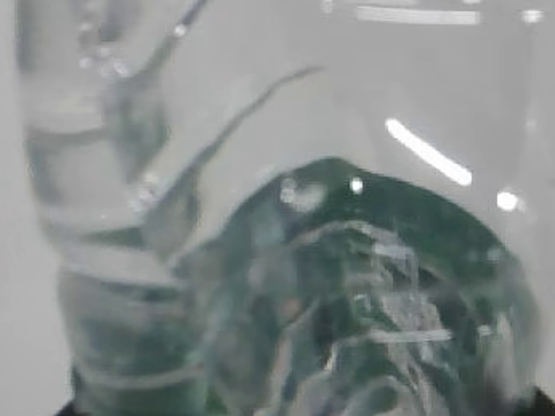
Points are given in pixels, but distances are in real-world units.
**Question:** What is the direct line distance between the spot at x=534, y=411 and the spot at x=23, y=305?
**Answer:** 25.8 centimetres.

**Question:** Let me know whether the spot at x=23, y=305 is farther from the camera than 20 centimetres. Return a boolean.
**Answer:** True

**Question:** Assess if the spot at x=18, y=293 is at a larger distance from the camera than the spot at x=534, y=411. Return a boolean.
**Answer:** True

